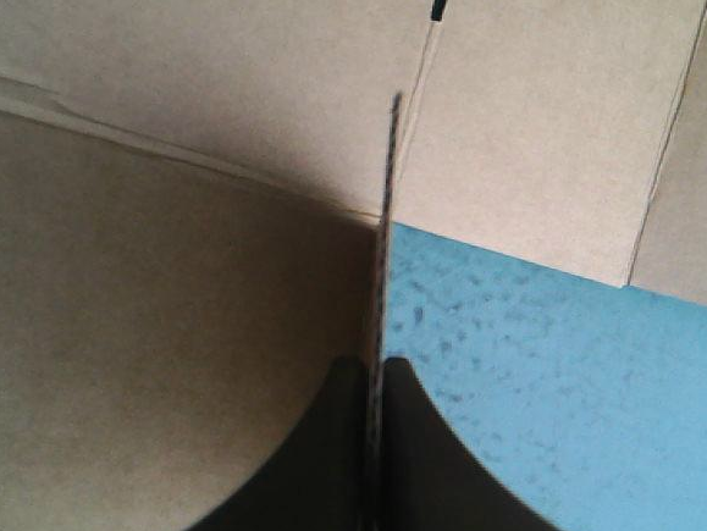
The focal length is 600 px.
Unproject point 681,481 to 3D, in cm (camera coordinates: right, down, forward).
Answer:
(14.8, 9.7, 27.5)

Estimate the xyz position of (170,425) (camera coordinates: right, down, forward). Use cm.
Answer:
(-5.1, 4.4, 17.1)

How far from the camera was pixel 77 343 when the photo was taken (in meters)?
0.157

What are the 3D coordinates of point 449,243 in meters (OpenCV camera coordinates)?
(0.032, -0.007, 0.200)

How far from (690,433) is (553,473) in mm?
79

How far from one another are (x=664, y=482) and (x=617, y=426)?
1.85 inches

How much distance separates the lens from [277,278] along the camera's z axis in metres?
0.177

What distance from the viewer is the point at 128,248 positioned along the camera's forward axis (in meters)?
0.158

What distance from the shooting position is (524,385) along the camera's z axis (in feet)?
0.735

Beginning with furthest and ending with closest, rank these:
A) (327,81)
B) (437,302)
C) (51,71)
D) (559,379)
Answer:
1. (559,379)
2. (437,302)
3. (327,81)
4. (51,71)

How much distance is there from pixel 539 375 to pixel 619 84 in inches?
4.39

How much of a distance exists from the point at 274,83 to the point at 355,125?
0.090 feet

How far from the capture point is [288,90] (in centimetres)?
16.9

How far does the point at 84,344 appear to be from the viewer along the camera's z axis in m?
0.158

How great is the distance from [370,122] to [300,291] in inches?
2.17

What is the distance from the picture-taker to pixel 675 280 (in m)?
0.249

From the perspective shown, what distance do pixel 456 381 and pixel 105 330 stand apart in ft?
0.375

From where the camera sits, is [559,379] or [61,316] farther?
[559,379]

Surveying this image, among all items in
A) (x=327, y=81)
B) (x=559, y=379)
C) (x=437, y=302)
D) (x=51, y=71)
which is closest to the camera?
(x=51, y=71)

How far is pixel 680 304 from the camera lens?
0.830 ft

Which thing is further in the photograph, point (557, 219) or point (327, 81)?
point (557, 219)

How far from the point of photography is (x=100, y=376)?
16.1 cm
